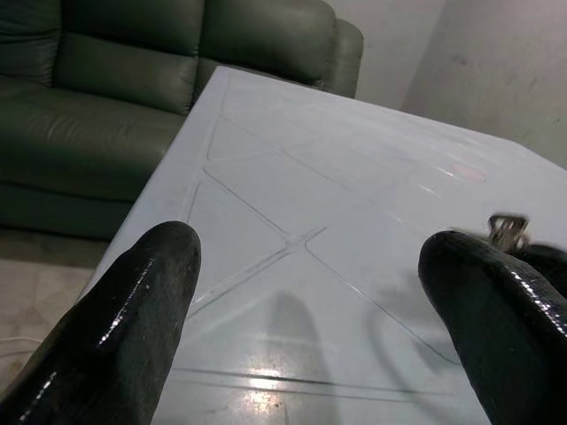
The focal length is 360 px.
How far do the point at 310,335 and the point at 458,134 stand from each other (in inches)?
28.42

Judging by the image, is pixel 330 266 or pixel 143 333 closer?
pixel 143 333

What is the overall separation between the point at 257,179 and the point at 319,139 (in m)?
0.18

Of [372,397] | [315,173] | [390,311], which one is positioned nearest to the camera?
[372,397]

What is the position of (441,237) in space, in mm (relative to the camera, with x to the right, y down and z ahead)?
(40, 7, 96)

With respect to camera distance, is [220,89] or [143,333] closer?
[143,333]

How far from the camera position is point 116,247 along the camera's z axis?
180 millimetres

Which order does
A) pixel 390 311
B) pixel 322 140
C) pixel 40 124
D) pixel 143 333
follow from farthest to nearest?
pixel 40 124 > pixel 322 140 > pixel 390 311 > pixel 143 333

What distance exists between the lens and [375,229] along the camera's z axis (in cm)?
27.3

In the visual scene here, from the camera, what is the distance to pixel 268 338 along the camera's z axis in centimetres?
15.6

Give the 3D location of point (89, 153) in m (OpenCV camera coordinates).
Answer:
(-0.524, -0.149, 0.927)

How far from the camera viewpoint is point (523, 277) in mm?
69

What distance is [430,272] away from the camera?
0.10 m

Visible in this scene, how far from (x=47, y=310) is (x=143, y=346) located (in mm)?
1077

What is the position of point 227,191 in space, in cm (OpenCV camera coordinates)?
(-4.5, -1.4, 26.0)

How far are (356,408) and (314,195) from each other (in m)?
0.18

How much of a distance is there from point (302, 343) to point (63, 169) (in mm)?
996

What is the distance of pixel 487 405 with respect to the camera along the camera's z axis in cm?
7.4

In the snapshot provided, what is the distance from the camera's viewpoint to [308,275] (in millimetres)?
201

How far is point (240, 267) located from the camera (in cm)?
18.9

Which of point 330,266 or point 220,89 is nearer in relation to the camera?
point 330,266

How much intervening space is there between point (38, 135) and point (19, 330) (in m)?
0.48

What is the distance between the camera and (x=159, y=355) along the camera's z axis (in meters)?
0.07
